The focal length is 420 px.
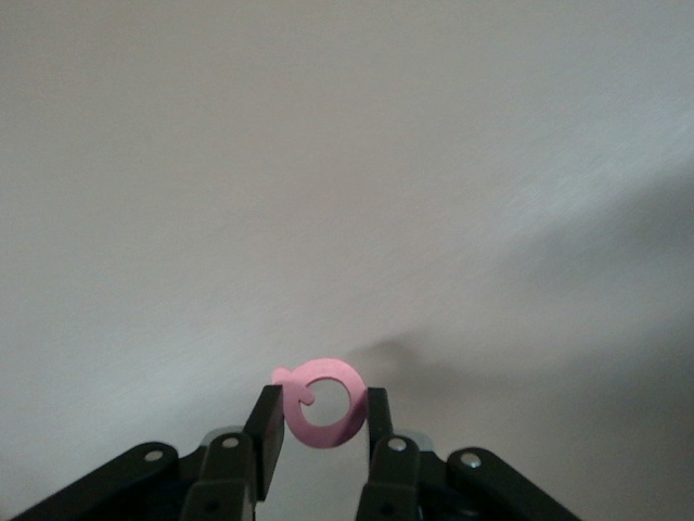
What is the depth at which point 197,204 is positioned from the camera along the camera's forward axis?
9.09 inches

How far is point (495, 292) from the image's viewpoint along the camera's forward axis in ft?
0.64

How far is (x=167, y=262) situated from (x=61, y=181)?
0.09 m

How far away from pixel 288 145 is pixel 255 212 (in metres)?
0.04

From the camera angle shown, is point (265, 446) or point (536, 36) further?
point (536, 36)

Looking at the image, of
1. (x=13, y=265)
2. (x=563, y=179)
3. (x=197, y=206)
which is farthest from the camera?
(x=13, y=265)

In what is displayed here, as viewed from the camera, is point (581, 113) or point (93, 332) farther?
point (93, 332)

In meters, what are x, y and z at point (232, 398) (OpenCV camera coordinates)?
(-0.061, 0.069, 0.217)

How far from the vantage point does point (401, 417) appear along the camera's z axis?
19.9 cm

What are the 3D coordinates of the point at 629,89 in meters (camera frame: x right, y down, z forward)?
(0.129, -0.081, 0.193)

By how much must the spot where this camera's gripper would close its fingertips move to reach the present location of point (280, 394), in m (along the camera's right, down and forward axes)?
(-0.015, -0.015, -0.012)

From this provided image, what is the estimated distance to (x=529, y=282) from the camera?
0.19 m

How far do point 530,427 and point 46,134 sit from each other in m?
0.32

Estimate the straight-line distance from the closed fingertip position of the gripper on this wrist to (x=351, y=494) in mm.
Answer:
61

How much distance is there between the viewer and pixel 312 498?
20.4cm

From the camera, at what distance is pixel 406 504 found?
87 mm

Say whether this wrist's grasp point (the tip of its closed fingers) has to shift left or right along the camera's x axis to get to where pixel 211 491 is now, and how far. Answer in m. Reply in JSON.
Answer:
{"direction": "left", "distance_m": 0.019}

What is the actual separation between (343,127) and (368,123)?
0.52 inches

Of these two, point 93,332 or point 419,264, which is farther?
point 93,332

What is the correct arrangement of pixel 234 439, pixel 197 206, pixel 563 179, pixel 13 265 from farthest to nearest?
pixel 13 265 → pixel 197 206 → pixel 563 179 → pixel 234 439

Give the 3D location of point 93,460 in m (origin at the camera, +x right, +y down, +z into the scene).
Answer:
(-0.141, 0.108, 0.230)

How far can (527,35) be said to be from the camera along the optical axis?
0.671 feet

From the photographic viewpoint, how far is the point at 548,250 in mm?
193

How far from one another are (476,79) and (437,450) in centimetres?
18.0

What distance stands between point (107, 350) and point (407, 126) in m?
0.20

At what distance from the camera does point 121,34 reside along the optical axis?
9.93 inches

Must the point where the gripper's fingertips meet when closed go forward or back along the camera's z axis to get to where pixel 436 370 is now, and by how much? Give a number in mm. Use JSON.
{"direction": "forward", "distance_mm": 34}
